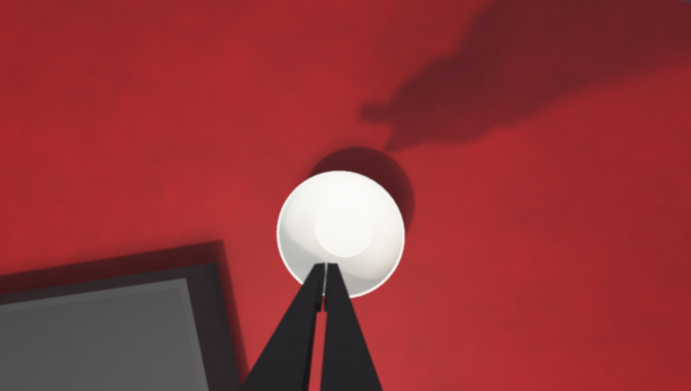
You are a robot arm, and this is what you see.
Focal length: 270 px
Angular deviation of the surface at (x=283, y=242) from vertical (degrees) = 17
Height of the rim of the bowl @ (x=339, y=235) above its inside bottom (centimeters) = 3
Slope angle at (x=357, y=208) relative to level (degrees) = 1
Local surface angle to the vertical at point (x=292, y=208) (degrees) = 27
